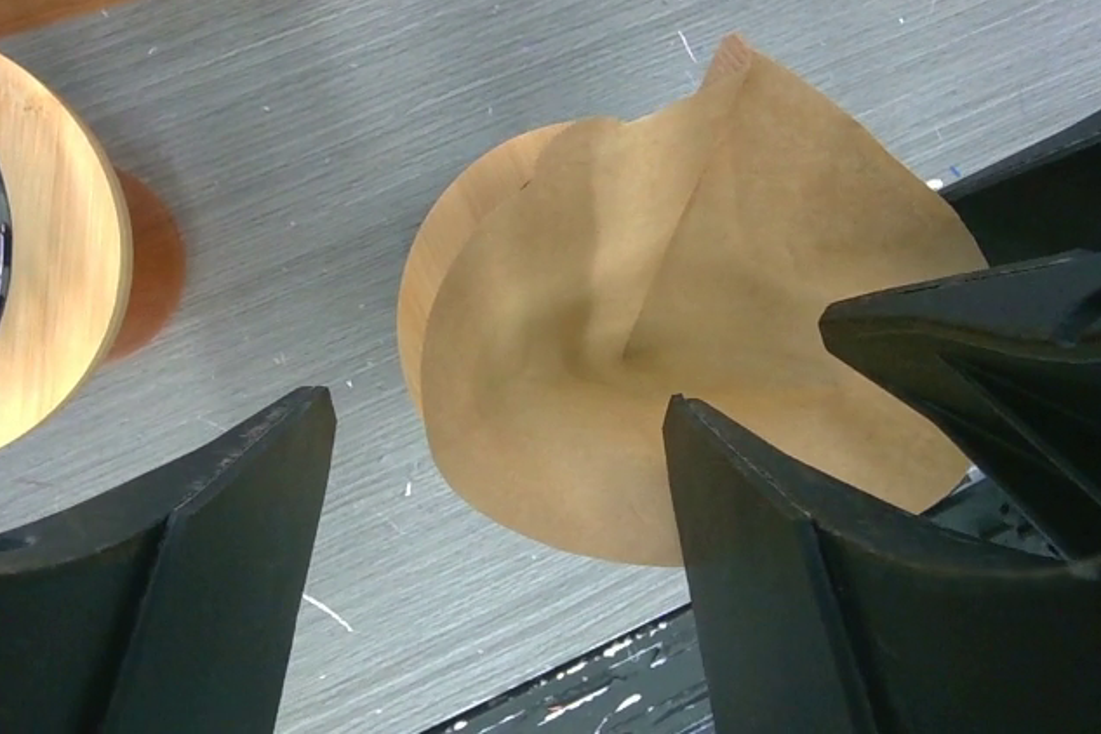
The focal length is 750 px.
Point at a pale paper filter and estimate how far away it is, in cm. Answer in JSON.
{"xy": [703, 220], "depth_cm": 17.1}
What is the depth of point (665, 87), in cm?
37.4
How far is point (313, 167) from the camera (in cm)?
34.5
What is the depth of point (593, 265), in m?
0.173
